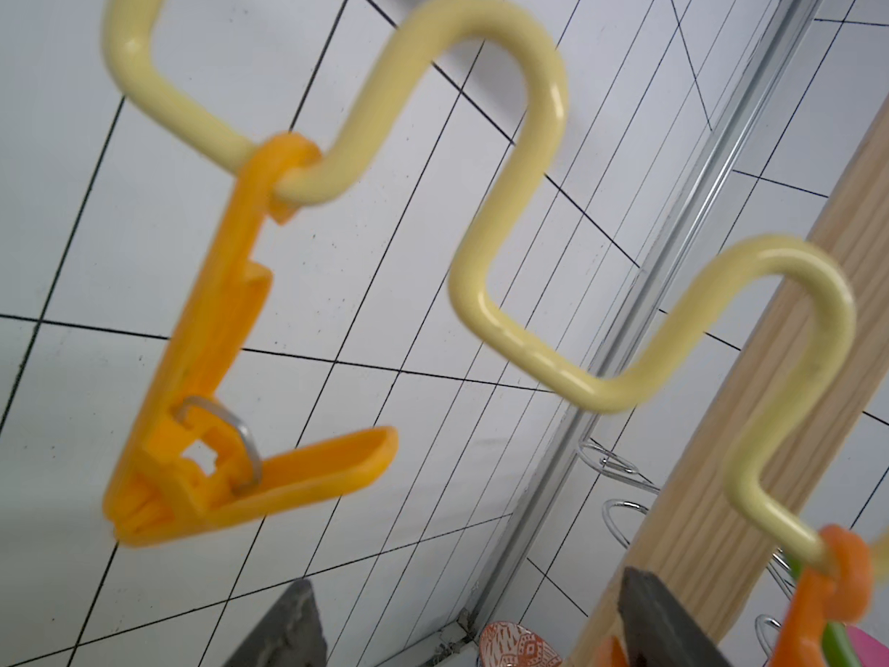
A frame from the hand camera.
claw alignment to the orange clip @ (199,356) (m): left by 0.041, up by 0.048
